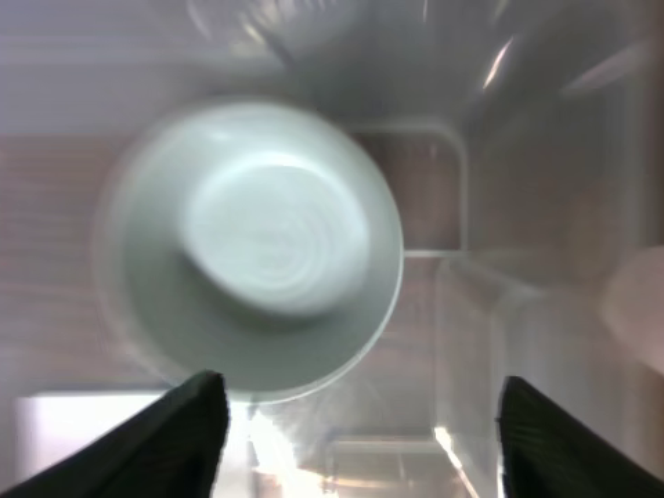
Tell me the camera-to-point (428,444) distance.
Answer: 246 millimeters
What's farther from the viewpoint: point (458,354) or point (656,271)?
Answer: Point (458,354)
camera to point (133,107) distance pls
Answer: 251 millimeters
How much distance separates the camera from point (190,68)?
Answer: 250 millimeters
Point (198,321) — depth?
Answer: 230 millimeters
